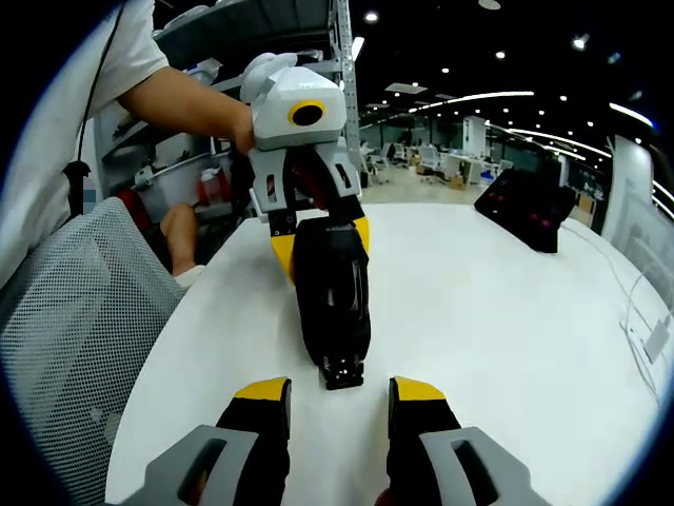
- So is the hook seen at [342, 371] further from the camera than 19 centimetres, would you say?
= Nope.
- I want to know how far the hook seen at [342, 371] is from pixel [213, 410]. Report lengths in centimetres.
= 9.7
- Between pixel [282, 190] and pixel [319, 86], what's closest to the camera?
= pixel [319, 86]
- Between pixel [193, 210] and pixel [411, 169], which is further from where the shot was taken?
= pixel [411, 169]
